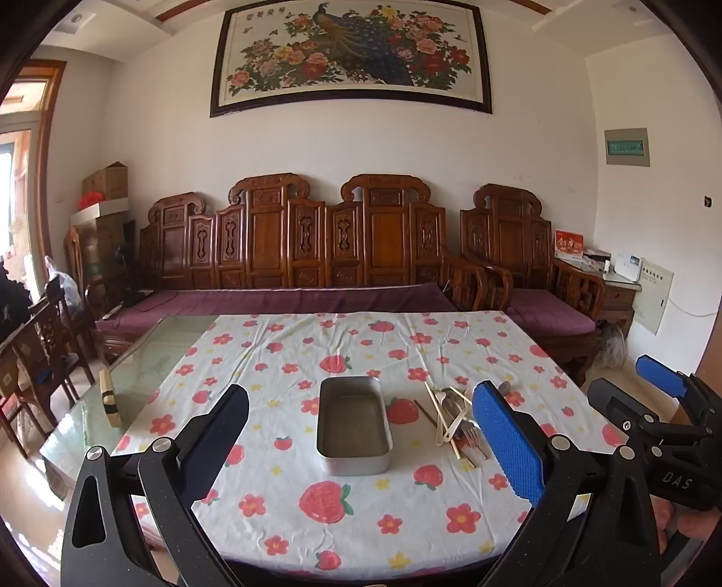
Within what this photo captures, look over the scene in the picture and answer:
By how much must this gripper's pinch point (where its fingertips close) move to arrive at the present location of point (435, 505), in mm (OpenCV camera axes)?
(115, 269, 207)

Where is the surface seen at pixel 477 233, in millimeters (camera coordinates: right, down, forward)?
(716, -454, 1552)

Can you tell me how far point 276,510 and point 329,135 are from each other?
170.9 cm

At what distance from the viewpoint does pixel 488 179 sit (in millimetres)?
1490

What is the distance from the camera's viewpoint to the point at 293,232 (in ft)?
5.065

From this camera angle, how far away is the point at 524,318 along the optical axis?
43.92 inches

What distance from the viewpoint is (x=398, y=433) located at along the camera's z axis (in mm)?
486

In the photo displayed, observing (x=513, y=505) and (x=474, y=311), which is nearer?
(x=513, y=505)

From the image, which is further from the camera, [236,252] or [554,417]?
[236,252]

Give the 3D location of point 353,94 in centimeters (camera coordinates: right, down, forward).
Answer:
(-4.2, -126.5, 129.3)

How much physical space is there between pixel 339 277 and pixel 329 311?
14.90 inches

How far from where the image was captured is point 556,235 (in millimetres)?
1532

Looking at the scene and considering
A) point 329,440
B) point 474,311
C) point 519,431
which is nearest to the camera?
point 519,431

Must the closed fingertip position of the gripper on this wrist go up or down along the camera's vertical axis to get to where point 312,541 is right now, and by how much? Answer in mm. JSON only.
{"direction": "down", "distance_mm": 292}

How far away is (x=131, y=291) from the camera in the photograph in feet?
4.607

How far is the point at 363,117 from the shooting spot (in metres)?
1.369

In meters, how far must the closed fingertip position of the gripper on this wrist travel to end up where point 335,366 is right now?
0.573

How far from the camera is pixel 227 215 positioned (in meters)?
1.520

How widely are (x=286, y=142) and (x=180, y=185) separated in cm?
80.2

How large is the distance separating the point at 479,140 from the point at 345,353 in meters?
1.555

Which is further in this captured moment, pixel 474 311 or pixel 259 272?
pixel 259 272

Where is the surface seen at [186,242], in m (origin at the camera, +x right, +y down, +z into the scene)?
(-1.154, -0.428, 1.541)

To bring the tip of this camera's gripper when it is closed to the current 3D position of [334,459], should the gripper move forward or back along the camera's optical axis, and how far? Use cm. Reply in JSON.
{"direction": "forward", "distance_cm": 24.4}

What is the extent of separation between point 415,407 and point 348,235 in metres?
1.194

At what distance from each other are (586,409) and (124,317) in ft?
6.537

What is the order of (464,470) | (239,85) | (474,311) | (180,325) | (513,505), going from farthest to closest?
(239,85) > (474,311) > (180,325) > (464,470) > (513,505)

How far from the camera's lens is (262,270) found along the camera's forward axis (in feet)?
5.178
